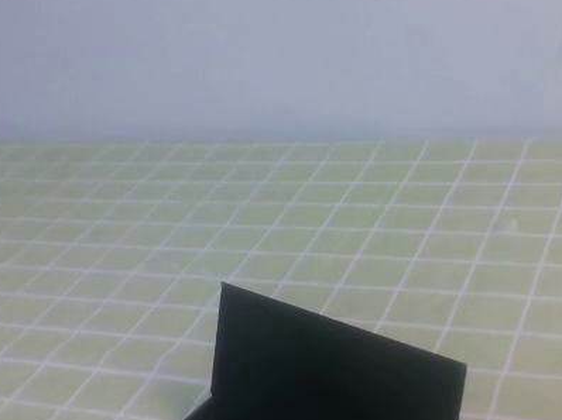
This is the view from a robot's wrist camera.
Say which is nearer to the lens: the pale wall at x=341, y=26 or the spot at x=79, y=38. pale wall at x=341, y=26
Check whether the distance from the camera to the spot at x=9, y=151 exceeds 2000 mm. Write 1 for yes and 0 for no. 0
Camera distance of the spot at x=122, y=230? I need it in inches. 31.4
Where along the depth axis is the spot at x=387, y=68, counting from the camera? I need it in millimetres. 808
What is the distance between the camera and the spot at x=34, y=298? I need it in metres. 0.727
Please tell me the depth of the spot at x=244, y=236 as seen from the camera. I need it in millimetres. 739
